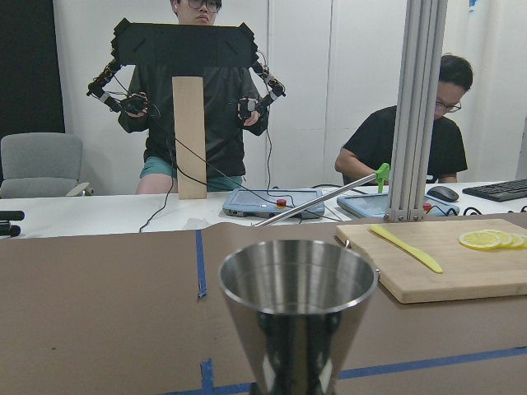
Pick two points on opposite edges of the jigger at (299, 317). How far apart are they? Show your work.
Physical size ≈ 6.8 cm
Edges: (232, 317), (361, 317)
Size in pixels = 361 − 232 = 129 px
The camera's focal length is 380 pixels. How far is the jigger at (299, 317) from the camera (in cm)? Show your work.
Depth = focal length × physical size / size in pixels = 380 × 6.8 / 129 = 20.0 cm
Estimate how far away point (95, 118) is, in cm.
233.4
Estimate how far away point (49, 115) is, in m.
2.18
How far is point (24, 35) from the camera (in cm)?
204.2
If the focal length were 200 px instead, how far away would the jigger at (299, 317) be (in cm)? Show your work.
Depth = focal length × physical size / size in pixels = 200 × 6.8 / 129 = 10.5 cm
